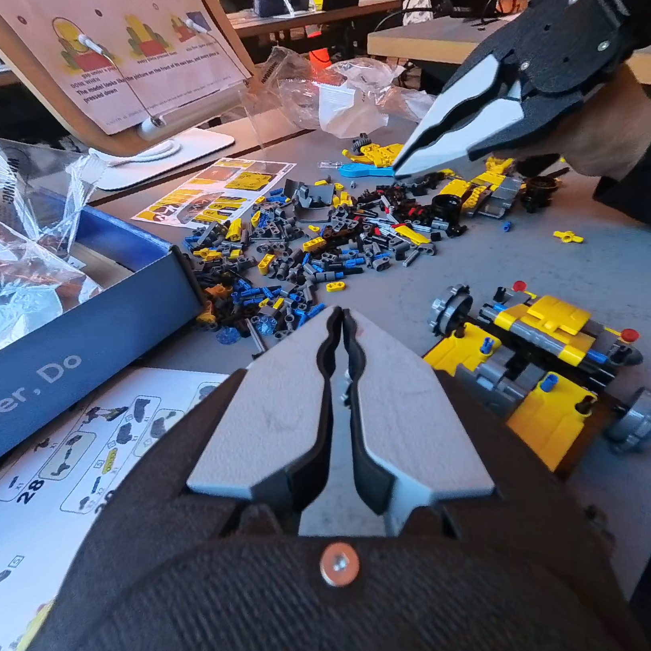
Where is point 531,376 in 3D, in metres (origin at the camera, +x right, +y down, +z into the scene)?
(0.102, 0.025, 0.152)

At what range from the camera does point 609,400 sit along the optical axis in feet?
0.51

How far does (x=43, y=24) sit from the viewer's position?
34.2cm

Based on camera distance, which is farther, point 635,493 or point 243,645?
point 635,493

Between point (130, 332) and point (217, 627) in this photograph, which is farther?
point (130, 332)

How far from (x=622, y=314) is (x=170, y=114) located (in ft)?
1.64

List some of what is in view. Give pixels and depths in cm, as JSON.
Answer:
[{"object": "open instruction booklet", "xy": [63, 454], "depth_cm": 19.4}, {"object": "grey table", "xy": [582, 271], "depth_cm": 25.8}, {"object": "sticker sheet", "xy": [217, 192], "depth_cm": 43.2}, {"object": "blue cardboard box", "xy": [84, 329], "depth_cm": 19.8}, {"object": "printed sheet", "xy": [126, 38], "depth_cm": 40.0}]

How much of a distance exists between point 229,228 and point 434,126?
21.7 cm

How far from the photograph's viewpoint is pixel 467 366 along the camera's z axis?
0.526 ft

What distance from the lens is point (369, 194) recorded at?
369 millimetres

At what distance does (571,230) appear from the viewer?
29.8 centimetres

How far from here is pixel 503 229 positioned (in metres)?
0.31

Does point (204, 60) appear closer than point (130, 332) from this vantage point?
No

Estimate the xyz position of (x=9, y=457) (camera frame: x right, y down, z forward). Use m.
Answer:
(-0.184, 0.078, 0.197)

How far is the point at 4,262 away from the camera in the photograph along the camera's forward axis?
0.25m

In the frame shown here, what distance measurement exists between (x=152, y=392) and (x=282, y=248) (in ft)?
0.54

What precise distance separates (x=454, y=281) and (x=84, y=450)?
0.28m

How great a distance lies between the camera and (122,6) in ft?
1.32
